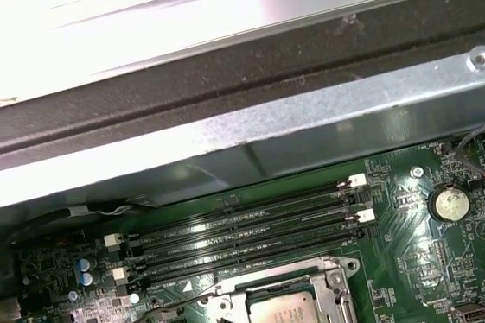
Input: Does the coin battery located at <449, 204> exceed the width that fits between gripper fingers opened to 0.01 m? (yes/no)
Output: Yes
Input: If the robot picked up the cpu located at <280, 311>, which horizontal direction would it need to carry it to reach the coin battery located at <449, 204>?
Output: right
